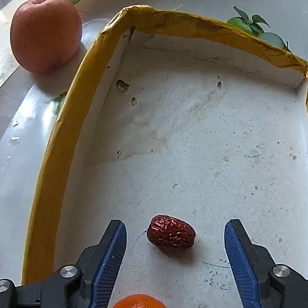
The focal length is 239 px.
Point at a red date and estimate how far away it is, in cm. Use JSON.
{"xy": [171, 232], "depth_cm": 13.6}
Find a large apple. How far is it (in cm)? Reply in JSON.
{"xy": [46, 33], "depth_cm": 14.8}
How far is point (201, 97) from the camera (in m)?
0.194
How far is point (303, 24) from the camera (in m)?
0.239
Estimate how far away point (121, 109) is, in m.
0.177
